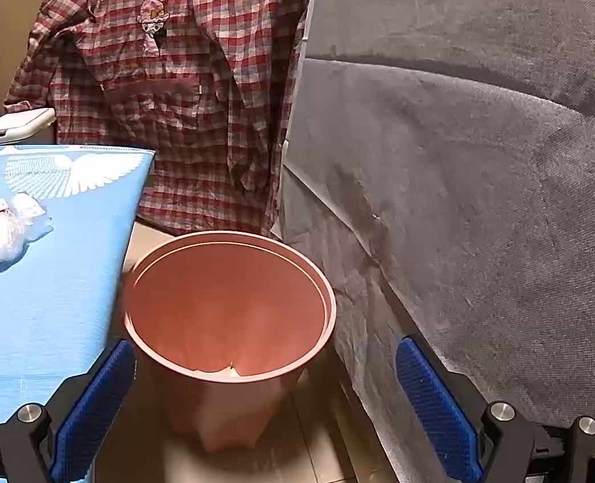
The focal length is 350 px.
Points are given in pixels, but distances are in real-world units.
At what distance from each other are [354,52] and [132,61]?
634 mm

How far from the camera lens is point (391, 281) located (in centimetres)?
30.6

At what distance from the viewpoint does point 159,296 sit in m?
0.45

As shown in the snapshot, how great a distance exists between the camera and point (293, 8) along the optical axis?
532 millimetres

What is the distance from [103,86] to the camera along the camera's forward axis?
73.6 cm

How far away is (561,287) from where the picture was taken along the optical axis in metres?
0.14

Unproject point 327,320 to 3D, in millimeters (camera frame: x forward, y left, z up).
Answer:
(386, -35, -88)

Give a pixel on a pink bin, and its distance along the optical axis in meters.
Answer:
(231, 308), 0.535 meters

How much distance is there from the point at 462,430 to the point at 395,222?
24.4cm

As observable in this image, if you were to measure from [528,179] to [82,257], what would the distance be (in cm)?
38.5

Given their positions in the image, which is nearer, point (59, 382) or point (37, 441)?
point (37, 441)

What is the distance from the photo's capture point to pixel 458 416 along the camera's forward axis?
0.234ft

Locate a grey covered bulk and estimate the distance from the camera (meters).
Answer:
(521, 159), 0.167 meters

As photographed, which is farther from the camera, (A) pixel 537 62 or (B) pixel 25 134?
(B) pixel 25 134

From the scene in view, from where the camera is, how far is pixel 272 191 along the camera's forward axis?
0.70 metres

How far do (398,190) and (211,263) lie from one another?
0.30m

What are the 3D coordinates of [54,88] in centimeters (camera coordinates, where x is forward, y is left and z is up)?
(71.3, 64.7, 42.6)

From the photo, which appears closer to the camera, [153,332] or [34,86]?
[153,332]

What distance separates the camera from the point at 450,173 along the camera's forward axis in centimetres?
22.9
